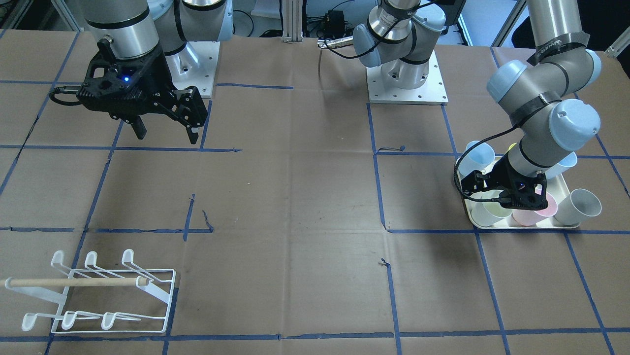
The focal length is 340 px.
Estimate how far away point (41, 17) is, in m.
2.409
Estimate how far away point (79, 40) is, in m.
1.150
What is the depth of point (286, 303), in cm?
76.7
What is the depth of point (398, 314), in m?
0.768
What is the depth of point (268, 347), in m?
0.720
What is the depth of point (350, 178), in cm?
94.0
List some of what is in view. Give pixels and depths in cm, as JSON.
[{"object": "grey ikea cup", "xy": [576, 208], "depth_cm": 85.5}, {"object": "aluminium frame post", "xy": [292, 9], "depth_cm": 108.5}]
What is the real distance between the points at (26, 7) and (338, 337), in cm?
305.8
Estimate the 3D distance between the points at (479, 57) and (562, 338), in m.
0.908
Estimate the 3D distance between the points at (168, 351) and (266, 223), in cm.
34.1
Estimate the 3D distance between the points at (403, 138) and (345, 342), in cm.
58.3
